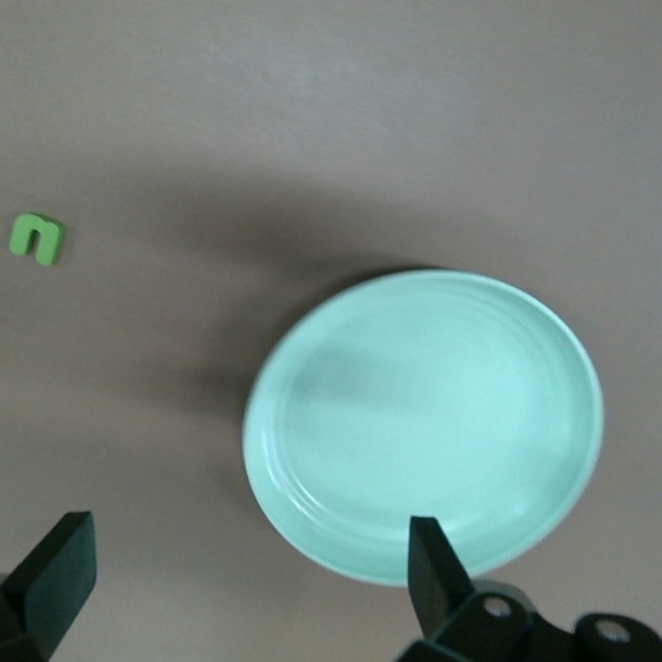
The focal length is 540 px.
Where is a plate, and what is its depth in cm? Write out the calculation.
Position in the image: (433, 393)
Edge pixels: (244, 452), (602, 399)
Apparent span = sqrt((602 - 244)^2 + (452 - 399)^2) = 362 px
Physical span ≈ 19.8 cm
Distance from the camera = focal length * physical span / apparent span = 540 * 19.8 / 362 = 29.5 cm
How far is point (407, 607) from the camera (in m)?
0.37
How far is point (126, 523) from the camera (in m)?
0.35
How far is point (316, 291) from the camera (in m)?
0.30
